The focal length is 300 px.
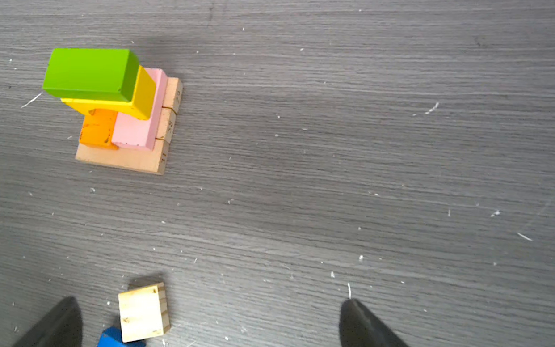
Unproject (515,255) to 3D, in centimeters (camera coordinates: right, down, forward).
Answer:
(13.9, 4.4, 22.5)

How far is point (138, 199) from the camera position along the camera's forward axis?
22.8cm

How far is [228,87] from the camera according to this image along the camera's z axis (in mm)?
245

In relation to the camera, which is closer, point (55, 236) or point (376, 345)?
point (376, 345)

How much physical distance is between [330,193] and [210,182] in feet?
0.291

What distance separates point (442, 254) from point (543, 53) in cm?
15.1

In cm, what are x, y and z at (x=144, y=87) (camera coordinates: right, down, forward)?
(-9.3, -5.6, 19.1)

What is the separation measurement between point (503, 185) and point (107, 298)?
28.2 centimetres

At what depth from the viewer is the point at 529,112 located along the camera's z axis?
0.791 feet

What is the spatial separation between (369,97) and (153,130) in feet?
0.543

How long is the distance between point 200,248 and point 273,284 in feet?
0.183

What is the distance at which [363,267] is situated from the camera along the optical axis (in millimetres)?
222

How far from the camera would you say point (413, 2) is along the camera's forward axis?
25.7 centimetres

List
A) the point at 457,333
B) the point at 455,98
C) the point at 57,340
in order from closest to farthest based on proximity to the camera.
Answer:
the point at 57,340 → the point at 457,333 → the point at 455,98

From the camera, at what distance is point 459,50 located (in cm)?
25.0

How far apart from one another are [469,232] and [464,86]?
9.5 centimetres

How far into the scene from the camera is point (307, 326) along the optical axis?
0.215 meters

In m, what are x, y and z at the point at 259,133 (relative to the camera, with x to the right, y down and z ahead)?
(-0.016, -0.030, 0.238)

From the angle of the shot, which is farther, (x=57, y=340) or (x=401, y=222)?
(x=401, y=222)

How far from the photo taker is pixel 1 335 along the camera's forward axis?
20.8cm

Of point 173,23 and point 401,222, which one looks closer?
point 401,222

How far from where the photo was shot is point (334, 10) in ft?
0.841

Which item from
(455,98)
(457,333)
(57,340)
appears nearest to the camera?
(57,340)
